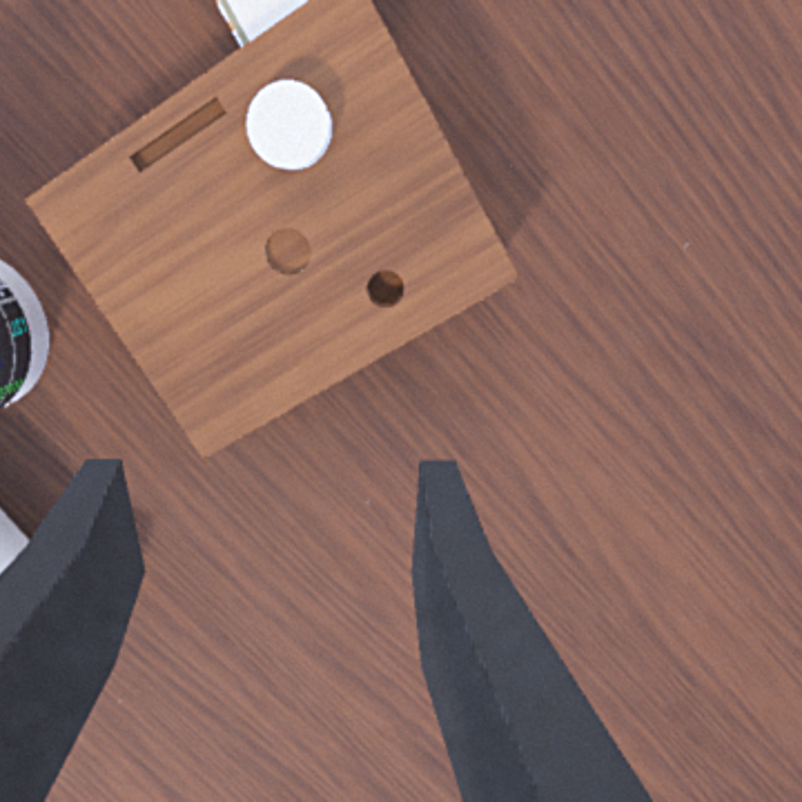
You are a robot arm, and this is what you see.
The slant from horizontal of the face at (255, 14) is 0°.
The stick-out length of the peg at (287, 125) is 13 mm.
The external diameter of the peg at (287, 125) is 23 mm.
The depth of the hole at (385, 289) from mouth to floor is 10 mm.
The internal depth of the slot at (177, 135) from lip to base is 4 mm.
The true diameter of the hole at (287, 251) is 15 mm.
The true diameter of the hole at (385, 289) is 12 mm.
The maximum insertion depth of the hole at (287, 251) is 3 mm.
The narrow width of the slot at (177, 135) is 6 mm.
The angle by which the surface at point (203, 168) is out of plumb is 90°.
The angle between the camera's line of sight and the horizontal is 74°.
